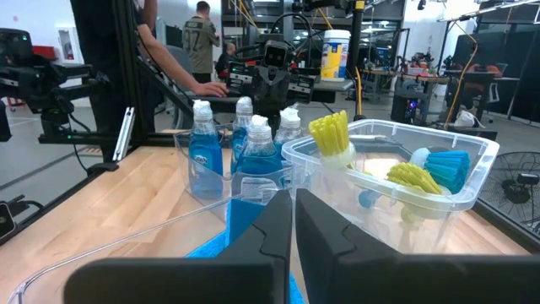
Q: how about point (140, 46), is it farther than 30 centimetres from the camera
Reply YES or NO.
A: YES
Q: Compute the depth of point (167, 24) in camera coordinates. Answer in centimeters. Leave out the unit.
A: 557.6
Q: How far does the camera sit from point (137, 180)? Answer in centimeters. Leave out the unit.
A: 56.1
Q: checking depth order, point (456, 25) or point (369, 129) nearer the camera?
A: point (369, 129)
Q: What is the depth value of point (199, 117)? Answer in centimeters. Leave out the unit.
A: 45.3
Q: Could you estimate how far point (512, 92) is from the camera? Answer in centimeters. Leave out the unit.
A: 426.8
